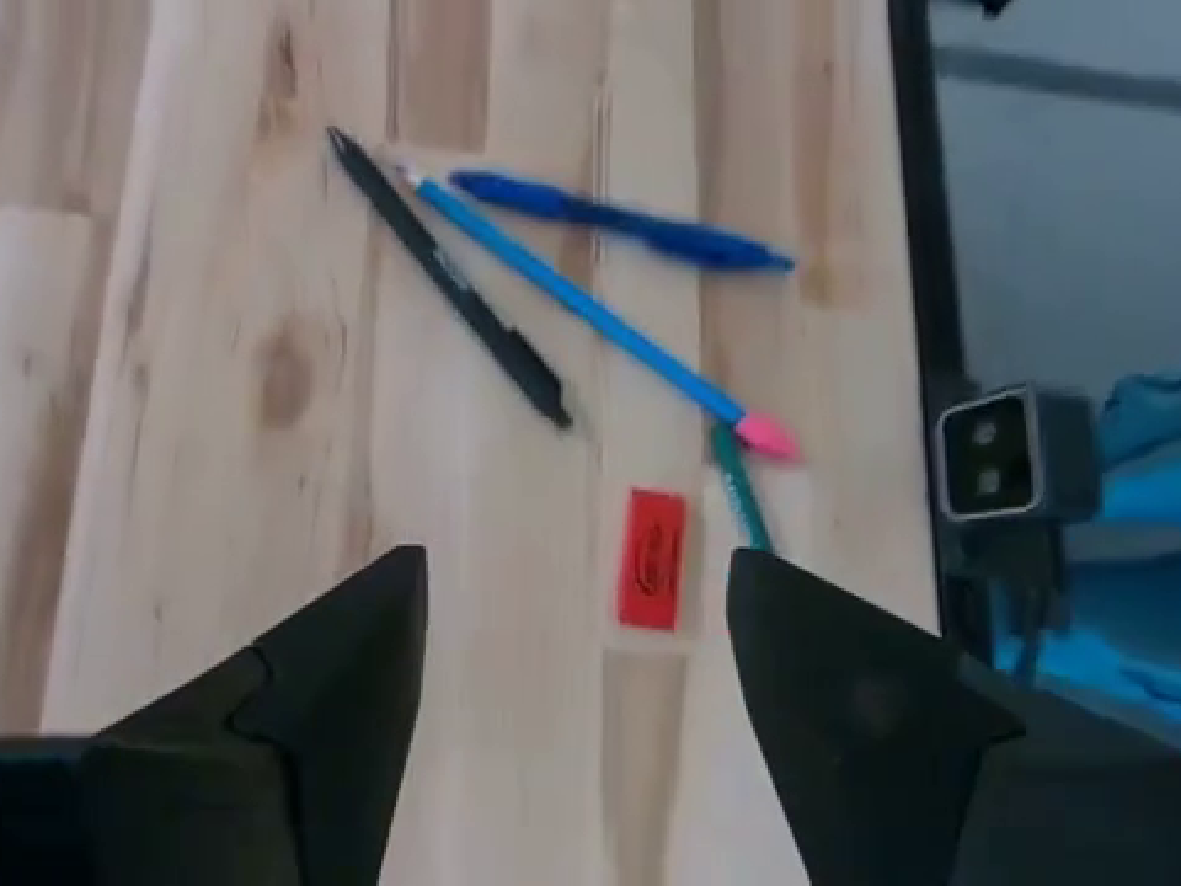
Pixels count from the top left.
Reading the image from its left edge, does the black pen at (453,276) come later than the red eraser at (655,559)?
no
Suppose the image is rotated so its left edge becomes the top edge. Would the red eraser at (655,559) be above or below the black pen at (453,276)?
below
